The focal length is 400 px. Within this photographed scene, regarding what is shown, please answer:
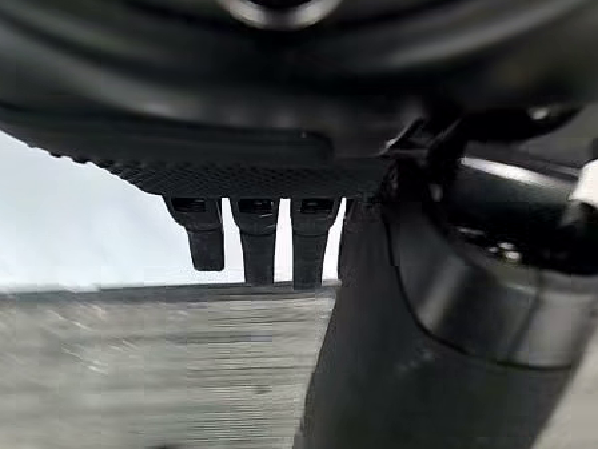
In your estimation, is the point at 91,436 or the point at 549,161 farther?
the point at 91,436

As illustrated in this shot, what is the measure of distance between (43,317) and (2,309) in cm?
6.0

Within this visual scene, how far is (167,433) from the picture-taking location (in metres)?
0.519

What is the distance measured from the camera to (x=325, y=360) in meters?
0.076

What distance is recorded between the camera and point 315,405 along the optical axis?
78 mm

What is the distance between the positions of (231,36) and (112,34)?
13 millimetres

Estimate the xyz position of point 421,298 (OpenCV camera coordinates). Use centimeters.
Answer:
(1.7, 1.0, 5.6)

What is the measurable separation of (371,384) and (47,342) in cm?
62.2

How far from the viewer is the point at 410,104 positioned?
56 mm

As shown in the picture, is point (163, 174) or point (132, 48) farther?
point (163, 174)

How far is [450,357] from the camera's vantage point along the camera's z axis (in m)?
0.056

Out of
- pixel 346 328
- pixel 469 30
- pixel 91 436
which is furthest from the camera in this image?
pixel 91 436

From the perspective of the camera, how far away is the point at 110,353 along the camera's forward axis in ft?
1.800

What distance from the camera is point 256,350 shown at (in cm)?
55.8

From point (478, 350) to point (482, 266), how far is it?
1.2 centimetres

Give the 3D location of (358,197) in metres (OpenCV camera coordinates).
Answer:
(0.014, -0.006, 0.099)

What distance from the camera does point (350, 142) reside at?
0.060 m

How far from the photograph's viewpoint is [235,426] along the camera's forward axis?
52.8 centimetres

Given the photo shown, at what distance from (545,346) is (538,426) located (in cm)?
1.8

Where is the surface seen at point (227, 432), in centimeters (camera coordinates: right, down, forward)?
(-9.7, 28.2, 52.6)

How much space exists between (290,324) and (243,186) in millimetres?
505

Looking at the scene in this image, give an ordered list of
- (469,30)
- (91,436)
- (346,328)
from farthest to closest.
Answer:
(91,436) → (346,328) → (469,30)

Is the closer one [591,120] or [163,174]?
[591,120]
